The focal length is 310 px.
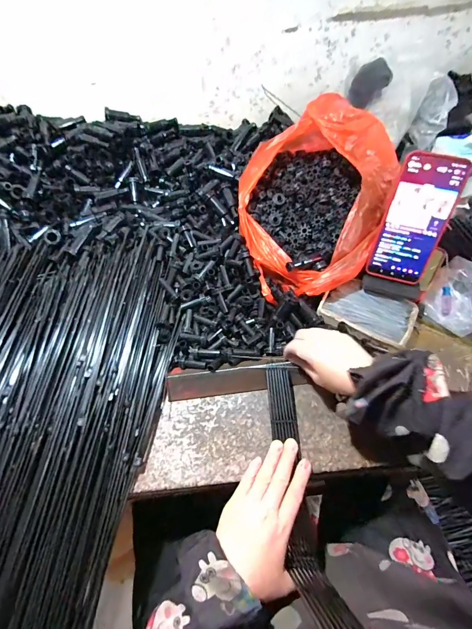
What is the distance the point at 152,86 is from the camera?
2.011 feet

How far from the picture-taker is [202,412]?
1.388 feet

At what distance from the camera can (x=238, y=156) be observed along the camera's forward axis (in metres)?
0.597

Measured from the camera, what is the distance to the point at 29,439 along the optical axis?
0.376 meters

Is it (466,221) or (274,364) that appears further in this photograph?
(466,221)

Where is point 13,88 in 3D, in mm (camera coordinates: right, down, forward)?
(-409, -416, 577)

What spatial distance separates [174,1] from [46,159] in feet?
1.146

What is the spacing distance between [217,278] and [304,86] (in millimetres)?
447

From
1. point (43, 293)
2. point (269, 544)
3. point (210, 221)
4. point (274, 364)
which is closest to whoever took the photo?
point (269, 544)

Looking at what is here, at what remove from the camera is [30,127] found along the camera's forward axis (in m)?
0.577

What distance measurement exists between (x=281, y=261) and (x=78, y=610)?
457mm

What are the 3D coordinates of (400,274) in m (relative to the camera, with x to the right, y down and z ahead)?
(0.240, -0.059, 0.456)

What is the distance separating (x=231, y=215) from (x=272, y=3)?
35.0 centimetres

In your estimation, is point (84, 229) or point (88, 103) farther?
point (88, 103)

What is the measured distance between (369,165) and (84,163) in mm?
508

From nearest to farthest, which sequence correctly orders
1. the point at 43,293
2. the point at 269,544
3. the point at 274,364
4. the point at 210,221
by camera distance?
the point at 269,544 < the point at 274,364 < the point at 43,293 < the point at 210,221

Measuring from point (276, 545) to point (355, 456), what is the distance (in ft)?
0.465

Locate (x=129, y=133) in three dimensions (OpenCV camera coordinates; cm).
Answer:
(-21.6, -36.6, 63.4)

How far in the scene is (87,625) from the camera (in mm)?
313

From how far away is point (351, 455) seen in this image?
0.392 meters

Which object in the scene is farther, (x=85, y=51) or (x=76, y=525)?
(x=85, y=51)

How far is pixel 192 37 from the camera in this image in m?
0.556

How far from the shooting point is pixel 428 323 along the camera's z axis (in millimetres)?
484
